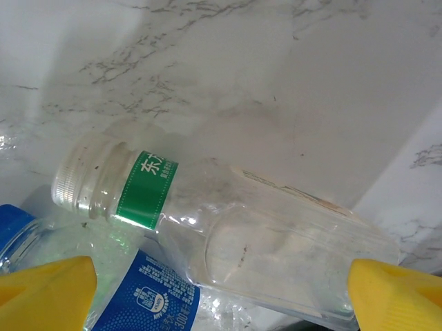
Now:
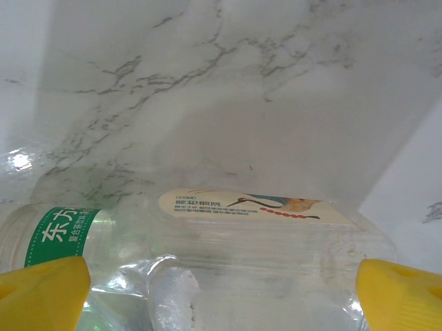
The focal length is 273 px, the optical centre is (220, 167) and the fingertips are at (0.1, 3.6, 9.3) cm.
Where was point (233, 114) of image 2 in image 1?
[265, 47]
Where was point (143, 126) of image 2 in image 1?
[187, 47]
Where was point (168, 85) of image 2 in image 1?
[213, 12]
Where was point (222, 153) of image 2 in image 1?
[252, 82]
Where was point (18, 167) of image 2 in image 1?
[68, 73]
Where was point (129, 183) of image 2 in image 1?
[167, 100]
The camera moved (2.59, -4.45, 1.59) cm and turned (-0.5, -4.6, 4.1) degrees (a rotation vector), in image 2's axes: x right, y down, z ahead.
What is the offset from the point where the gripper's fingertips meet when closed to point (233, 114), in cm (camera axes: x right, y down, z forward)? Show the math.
In image 1: (265, 47)
Lens distortion: small
With the camera's turn undone = (265, 47) rotated by (0.5, 4.6, -4.1) degrees = (279, 38)
Parallax in y = 38 − 114 = -76 px
Pixels from centre = 38 − 167 = -129 px
Depth = (focal length × move down − pixels from centre × move ahead) / parallax = (273 × (-4.45) − (-129) × 1.59) / (-76) = (-1214.85 − (-205.11)) / (-76) = -1009.74 / (-76) = 13.3 cm
Right of the camera = (x − centre x) × depth / focal length = (233 − 220) × 13.3 / 273 = 0.6 cm
Down from the camera = (y − centre y) × depth / focal length = (114 − 167) × 13.3 / 273 = -2.6 cm
Offset = (right, down, depth) − fingertips = (0.6, -2.6, 13.3) − (0.1, 3.6, 9.3) = (0.5, -6.2, 4.0) cm
Is that point where the fingertips would close? no
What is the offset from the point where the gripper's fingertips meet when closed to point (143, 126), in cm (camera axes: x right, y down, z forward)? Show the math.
In image 1: (187, 47)
Lens distortion: small
With the camera's turn undone = (187, 47) rotated by (0.5, 4.6, -4.1) degrees = (200, 47)
Parallax in y = 47 − 126 = -79 px
Pixels from centre = 47 − 167 = -120 px
Depth = (focal length × move down − pixels from centre × move ahead) / parallax = (273 × (-4.45) − (-120) × 1.59) / (-79) = (-1214.85 − (-190.8)) / (-79) = -1024.05 / (-79) = 13.0 cm
Right of the camera = (x − centre x) × depth / focal length = (143 − 220) × 13.0 / 273 = -3.7 cm
Down from the camera = (y − centre y) × depth / focal length = (126 − 167) × 13.0 / 273 = -2.0 cm
Offset = (right, down, depth) − fingertips = (-3.7, -2.0, 13.0) − (0.1, 3.6, 9.3) = (-3.8, -5.6, 3.7) cm
Is that point where the fingertips would close? no
